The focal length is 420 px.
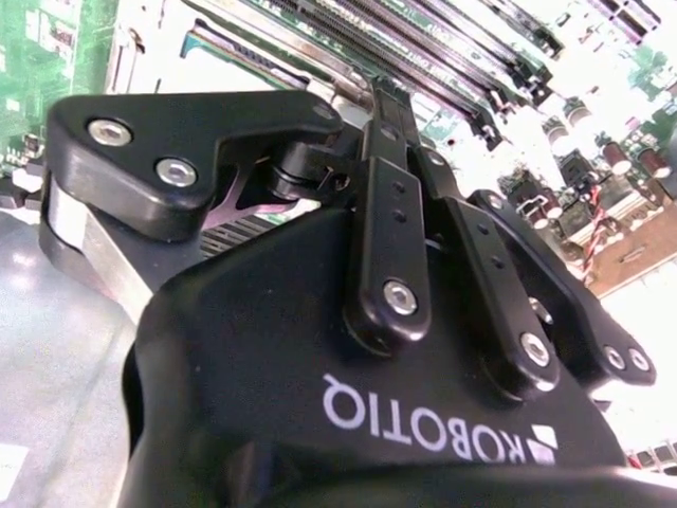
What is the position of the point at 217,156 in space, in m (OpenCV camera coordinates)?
(-0.022, -0.018, 0.078)

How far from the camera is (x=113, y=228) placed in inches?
2.80

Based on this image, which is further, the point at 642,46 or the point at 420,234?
the point at 642,46

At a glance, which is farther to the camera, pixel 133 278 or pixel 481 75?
pixel 481 75

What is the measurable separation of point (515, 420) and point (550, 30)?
12.4 cm

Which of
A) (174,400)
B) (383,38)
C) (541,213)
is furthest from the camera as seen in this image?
(541,213)

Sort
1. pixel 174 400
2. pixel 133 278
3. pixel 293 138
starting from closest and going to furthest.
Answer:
1. pixel 174 400
2. pixel 133 278
3. pixel 293 138

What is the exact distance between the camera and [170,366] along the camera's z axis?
0.051 m

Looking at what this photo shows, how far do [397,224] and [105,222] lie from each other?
0.167ft

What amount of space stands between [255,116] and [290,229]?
0.105 feet

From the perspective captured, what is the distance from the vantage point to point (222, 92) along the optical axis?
91 mm

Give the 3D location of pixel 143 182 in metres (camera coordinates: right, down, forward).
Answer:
(-0.031, -0.011, 0.066)

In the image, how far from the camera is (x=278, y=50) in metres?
0.137

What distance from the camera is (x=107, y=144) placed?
6.7 centimetres

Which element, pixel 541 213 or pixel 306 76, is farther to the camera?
pixel 541 213

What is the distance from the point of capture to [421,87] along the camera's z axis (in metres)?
0.146

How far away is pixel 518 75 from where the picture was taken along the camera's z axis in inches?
5.33

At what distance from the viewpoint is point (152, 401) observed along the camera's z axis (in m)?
0.050

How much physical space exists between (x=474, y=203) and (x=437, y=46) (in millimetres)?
59

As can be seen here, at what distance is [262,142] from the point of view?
0.093 m

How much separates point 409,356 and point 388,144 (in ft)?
0.192

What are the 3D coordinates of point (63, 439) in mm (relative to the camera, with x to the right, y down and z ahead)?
(-99, 68, 151)

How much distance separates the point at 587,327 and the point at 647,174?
11.7 centimetres
